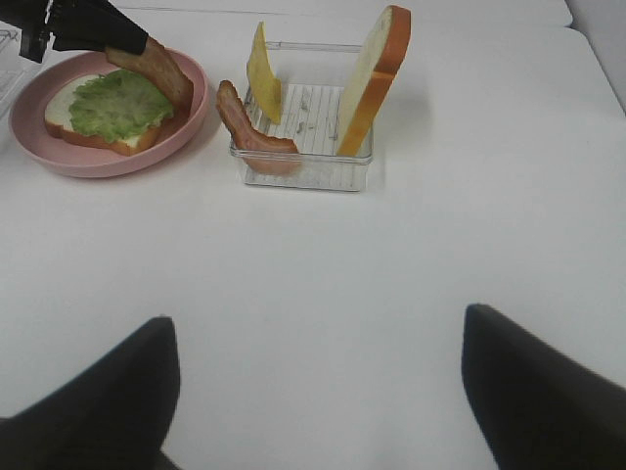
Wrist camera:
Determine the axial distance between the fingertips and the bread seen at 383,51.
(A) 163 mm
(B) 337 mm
B
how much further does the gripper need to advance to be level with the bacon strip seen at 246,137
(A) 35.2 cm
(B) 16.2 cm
A
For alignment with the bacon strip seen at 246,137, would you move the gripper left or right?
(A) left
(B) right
A
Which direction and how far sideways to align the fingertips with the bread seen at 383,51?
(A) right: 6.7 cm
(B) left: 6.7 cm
A
